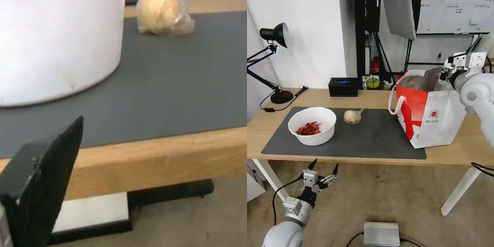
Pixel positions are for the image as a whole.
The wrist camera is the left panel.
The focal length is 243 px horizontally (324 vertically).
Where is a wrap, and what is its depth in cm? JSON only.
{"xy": [162, 9], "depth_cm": 38.8}
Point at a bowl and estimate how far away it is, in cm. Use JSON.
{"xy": [17, 26], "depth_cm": 19.9}
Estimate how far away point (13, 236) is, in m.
0.076
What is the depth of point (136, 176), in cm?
19.6
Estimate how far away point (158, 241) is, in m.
1.104
